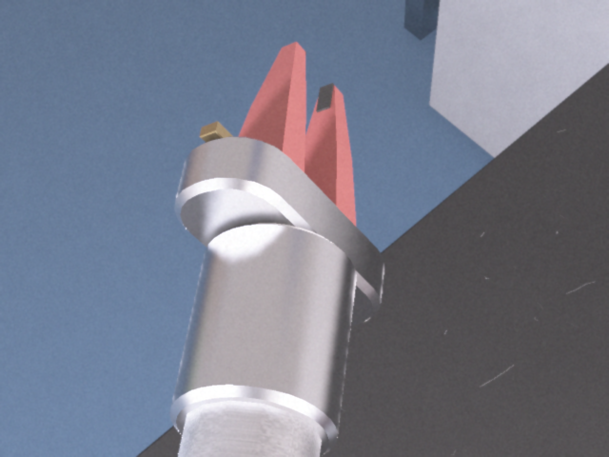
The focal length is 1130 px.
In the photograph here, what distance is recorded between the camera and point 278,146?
1.548 ft

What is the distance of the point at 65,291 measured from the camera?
1.711 m

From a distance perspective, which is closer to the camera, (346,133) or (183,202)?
(183,202)

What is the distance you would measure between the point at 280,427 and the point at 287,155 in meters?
0.121

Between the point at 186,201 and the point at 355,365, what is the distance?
0.338 metres

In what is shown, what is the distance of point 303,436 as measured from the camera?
410mm

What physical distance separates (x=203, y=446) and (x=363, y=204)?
1382 millimetres

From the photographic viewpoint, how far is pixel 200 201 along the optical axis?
1.459 ft

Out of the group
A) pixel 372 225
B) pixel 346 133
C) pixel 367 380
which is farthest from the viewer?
pixel 372 225

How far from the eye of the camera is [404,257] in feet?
2.620

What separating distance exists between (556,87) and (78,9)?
88.7cm

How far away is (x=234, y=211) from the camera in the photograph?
44.7 centimetres

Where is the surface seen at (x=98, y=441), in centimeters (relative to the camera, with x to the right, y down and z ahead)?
(-28.9, 29.8, 158.8)

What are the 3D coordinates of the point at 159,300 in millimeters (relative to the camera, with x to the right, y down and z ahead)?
(-218, 108, 1698)

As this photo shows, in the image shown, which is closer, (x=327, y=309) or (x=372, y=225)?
(x=327, y=309)

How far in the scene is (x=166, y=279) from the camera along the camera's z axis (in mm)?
1716

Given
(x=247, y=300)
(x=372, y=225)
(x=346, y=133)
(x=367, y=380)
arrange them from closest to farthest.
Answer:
(x=247, y=300) < (x=346, y=133) < (x=367, y=380) < (x=372, y=225)

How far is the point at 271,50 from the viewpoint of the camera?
1.937 m

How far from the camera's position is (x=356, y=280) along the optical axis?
478 mm

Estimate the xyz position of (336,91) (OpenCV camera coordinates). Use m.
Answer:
(0.015, -0.066, 0.544)

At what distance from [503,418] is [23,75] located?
1.393 m
